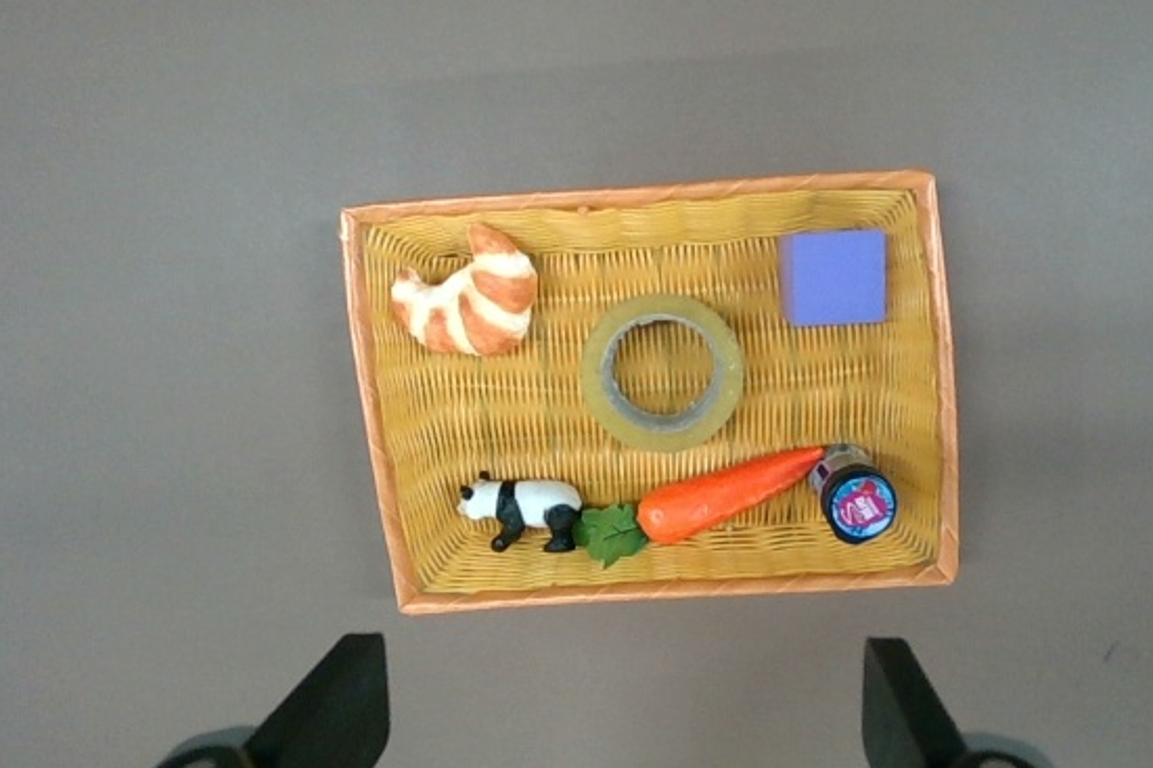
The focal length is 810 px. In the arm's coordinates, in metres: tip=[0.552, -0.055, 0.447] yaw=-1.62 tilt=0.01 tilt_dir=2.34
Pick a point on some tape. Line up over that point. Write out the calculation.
Tape: at (660, 373)
Spot straight below the gripper: (669, 404)
Error right in the image: about -0.006 m
Error up in the image: about 0.024 m
Image right, in the arm's axes = (cos(yaw), sin(yaw)) = (cos(-1.62), sin(-1.62)) = (-0.049, -0.999)
Image up, in the arm's axes = (-sin(yaw), cos(yaw)) = (0.999, -0.049)
Move = error right * image right + error up * image up = -0.006 * (-0.049, -0.999) + 0.024 * (0.999, -0.049) = (0.024, 0.005) m
Target = tip + move = (0.552, -0.055) + (0.024, 0.005) = (0.576, -0.050) m
Distance to move = sqrt(0.024^2 + 0.005^2) = 0.025 m
Lined up before the move (within 0.02 m)? 0.025 >= 0.02, so no
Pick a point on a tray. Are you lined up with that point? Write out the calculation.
Tray: at (375, 411)
Spot straight below the gripper: (669, 404)
Error right in the image: about -0.199 m
Error up in the image: about 0.005 m
Image right, in the arm's axes = (cos(yaw), sin(yaw)) = (cos(-1.62), sin(-1.62)) = (-0.049, -0.999)
Image up, in the arm's axes = (-sin(yaw), cos(yaw)) = (0.999, -0.049)
Move = error right * image right + error up * image up = -0.199 * (-0.049, -0.999) + 0.005 * (0.999, -0.049) = (0.015, 0.199) m
Target = tip + move = (0.552, -0.055) + (0.015, 0.199) = (0.567, 0.144) m
Distance to move = sqrt(0.015^2 + 0.199^2) = 0.200 m
Lined up (within 0.02 m)? 0.200 >= 0.02, so no
